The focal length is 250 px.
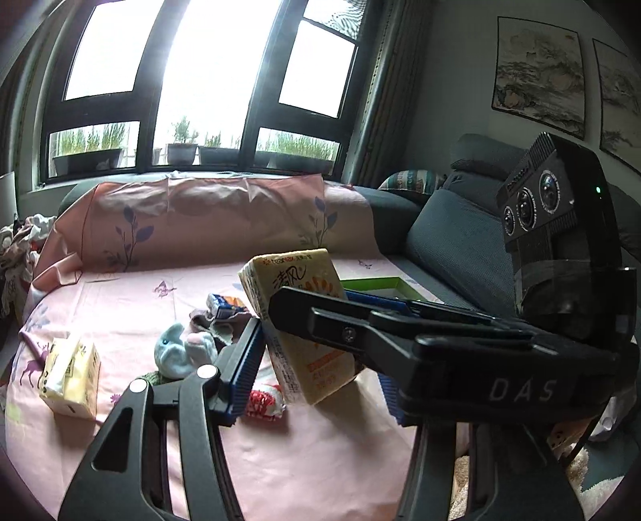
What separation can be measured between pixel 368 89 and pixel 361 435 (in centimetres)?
166.8

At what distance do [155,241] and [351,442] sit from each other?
62.7 cm

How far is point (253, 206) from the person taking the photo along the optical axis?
0.688m

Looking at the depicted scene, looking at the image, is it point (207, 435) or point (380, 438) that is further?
point (380, 438)

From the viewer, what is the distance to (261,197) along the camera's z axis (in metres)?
0.707

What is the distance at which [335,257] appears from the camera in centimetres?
79.7

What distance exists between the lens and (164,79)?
2.514 ft

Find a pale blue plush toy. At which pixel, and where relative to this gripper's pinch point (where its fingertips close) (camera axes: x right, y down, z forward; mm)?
(180, 353), offset (-185, 85, 139)

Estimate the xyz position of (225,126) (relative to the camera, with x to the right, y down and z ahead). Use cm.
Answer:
(-52.5, -75.1, 113.0)

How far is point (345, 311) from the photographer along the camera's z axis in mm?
86

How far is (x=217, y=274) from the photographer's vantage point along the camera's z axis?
0.570 metres

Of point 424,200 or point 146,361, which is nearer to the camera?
point 146,361

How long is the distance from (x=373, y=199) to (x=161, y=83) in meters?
1.162

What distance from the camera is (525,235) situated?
0.096m

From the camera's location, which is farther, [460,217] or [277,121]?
[277,121]

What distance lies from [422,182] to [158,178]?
3.747 feet

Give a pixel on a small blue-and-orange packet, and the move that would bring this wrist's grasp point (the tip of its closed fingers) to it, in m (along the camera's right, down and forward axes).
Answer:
(226, 306), offset (-0.171, 0.045, 0.284)

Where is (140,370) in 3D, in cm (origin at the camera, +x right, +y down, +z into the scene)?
(-28.4, 17.0, 28.1)

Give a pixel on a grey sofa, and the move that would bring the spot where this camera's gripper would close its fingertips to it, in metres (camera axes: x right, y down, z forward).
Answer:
(452, 237), offset (0.511, -0.134, 0.723)

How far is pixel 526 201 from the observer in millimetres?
91
